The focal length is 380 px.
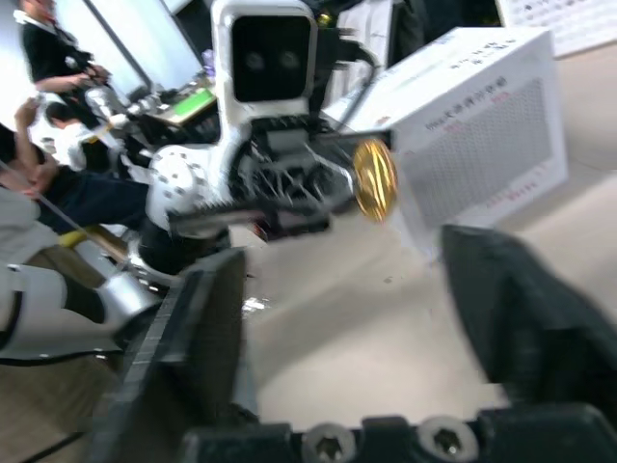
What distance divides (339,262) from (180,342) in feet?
1.169

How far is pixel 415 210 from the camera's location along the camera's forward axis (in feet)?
1.174

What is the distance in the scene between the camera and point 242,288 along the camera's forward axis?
98 mm

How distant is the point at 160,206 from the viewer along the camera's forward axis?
318 millimetres

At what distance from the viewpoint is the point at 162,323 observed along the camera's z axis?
7.0 cm

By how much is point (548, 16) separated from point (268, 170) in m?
0.536

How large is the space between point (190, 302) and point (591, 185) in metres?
0.403

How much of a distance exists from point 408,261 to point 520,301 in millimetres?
310

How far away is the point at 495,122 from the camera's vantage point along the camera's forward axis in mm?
337

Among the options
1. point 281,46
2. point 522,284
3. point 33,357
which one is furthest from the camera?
point 33,357

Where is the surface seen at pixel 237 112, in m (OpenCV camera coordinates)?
(-0.035, -0.062, 0.197)

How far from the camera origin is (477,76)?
1.035 ft

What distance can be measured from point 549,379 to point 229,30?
0.182m

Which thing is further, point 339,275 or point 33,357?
point 339,275

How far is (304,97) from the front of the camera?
21.0 cm

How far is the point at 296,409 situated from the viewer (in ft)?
0.978

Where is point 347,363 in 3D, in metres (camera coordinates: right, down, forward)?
(0.035, 0.108, 0.312)

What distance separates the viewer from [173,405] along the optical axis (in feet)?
0.228

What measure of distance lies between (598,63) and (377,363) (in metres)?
0.510

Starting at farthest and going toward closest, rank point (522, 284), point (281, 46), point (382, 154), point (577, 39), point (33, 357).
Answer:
point (577, 39), point (33, 357), point (281, 46), point (382, 154), point (522, 284)

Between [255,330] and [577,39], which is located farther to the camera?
[577,39]

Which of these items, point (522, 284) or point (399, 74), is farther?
point (399, 74)

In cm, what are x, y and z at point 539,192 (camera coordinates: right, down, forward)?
(23.1, -3.9, 37.3)
